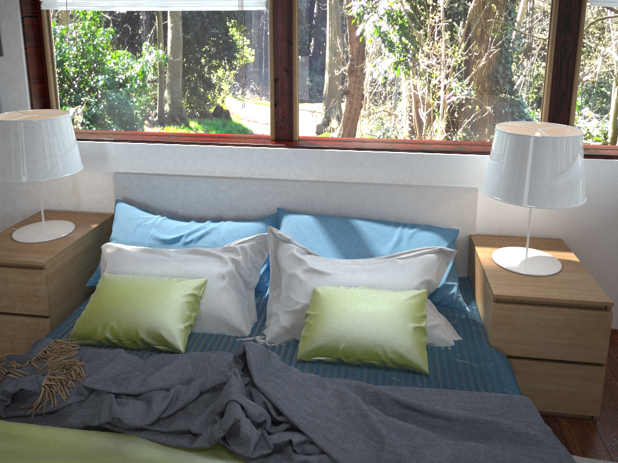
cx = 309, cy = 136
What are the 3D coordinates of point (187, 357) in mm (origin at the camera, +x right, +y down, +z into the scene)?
(-394, 720, 1707)

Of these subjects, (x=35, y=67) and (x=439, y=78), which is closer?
(x=439, y=78)

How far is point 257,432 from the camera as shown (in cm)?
141

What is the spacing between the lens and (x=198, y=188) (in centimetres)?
274

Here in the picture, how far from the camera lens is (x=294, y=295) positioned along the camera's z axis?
210cm

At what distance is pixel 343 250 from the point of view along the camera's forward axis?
242cm

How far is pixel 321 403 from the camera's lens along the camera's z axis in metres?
1.53

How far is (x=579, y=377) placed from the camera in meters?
2.01

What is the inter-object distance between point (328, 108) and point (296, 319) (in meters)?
1.11

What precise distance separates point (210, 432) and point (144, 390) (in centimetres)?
27

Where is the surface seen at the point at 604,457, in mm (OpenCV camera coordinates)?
(1056, 1152, 1883)

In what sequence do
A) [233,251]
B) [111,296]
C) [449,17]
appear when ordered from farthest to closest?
[449,17] > [233,251] > [111,296]

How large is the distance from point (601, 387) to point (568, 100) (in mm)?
1262

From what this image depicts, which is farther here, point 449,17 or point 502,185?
point 449,17

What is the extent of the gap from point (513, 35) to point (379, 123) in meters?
0.77

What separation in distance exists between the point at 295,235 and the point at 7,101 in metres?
1.73

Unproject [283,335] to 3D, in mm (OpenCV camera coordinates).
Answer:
(-100, 775, 2044)

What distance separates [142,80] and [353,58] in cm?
115

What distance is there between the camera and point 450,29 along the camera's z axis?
8.41 feet

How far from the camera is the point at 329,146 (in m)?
2.65

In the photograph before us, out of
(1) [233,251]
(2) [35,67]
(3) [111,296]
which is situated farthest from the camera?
(2) [35,67]

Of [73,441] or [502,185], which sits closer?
[73,441]

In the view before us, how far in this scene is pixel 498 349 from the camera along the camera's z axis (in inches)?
80.3
